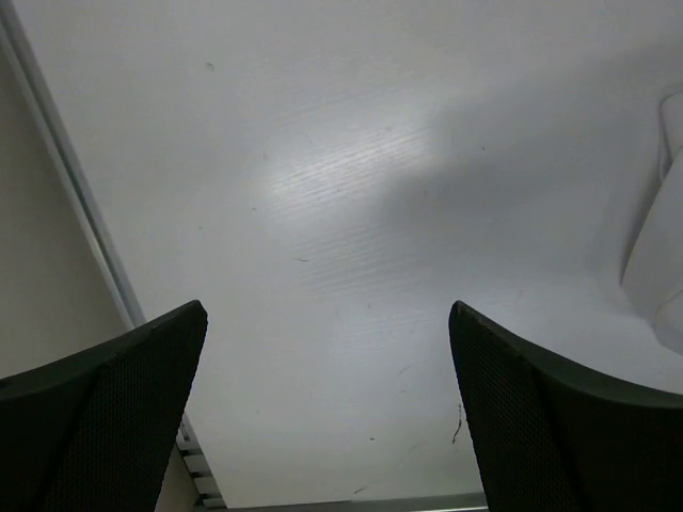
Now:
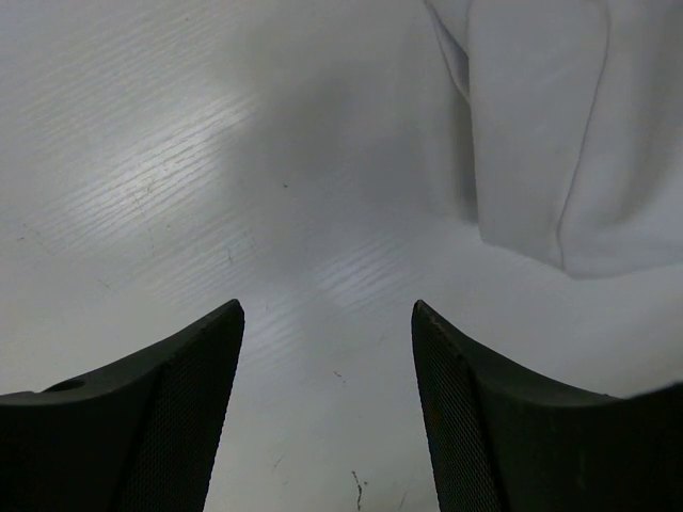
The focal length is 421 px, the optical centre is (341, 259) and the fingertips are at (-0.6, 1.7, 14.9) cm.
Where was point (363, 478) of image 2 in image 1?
[465, 415]
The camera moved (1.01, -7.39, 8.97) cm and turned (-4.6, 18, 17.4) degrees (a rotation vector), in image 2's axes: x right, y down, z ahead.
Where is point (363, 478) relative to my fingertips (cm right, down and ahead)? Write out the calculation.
Same point in image 1: (465, 415)
Lens distortion: small
Corrected for the turn = (465, 415) rotated by (4.6, -18, -17.4) degrees = (363, 349)
Parallax in y = 349 - 478 = -129 px
Pixels from centre = 349 - 259 = 90 px
Depth = (focal length * move down - pixels from centre * move ahead) / parallax = (421 * (-7.39) - 90 * 8.97) / (-129) = (-3111.19 - 807.3) / (-129) = -3918.49 / (-129) = 30.4 cm
Right of the camera = (x - centre x) * depth / focal length = (363 - 341) * 30.4 / 421 = 1.6 cm
Down from the camera = (y - centre y) * depth / focal length = (478 - 259) * 30.4 / 421 = 15.8 cm
Offset = (right, down, depth) - fingertips = (1.6, 15.8, 30.4) - (-0.6, 1.7, 14.9) = (2.2, 14.1, 15.5) cm
Between the fingers? no
